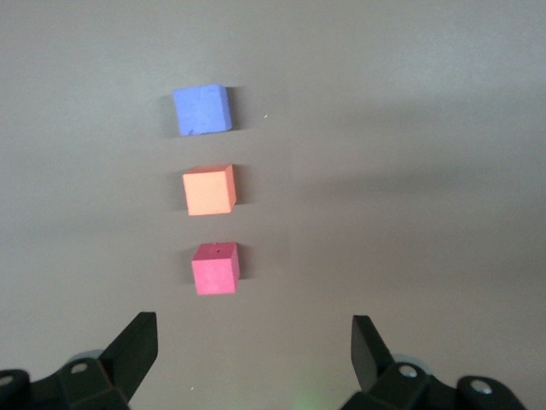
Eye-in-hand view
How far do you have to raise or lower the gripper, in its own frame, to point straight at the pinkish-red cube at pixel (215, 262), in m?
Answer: It's 0.048 m down in the gripper's frame.
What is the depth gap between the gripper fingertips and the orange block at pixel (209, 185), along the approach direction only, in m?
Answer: About 0.298 m, forward only.
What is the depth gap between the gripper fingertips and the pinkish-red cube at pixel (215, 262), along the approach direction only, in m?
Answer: About 0.329 m, forward only.
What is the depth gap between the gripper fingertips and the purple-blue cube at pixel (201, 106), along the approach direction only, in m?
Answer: About 0.280 m, forward only.
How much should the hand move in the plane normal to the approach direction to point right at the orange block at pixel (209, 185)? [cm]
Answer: Shift 8.1 cm to the left and 6.8 cm up.
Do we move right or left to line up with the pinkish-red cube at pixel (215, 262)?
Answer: Looks like left.
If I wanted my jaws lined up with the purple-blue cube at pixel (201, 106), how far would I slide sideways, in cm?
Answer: About 8.6 cm to the left.
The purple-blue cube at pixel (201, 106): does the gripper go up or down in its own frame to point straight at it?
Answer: Shift up.
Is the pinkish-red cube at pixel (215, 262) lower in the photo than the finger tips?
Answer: No.
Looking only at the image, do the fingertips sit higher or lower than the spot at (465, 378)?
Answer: The fingertips are higher in the image.
